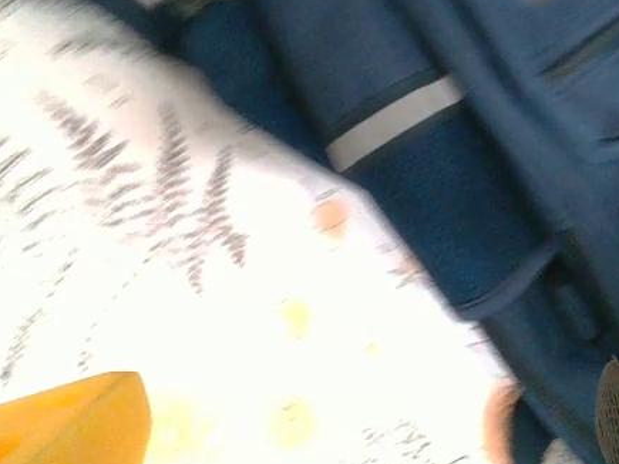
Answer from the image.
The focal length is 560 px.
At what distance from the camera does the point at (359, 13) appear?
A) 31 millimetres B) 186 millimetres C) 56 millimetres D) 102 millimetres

B

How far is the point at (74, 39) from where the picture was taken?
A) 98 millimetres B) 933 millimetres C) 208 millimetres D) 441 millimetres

C

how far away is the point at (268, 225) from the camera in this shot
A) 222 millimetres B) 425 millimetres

A

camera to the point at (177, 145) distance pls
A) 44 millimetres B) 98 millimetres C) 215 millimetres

C

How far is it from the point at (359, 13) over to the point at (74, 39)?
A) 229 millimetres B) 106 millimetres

B

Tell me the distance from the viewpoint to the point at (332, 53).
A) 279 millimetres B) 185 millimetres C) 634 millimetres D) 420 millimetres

B

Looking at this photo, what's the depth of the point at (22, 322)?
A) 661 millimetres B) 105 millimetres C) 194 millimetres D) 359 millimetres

C

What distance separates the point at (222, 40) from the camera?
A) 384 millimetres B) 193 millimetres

B

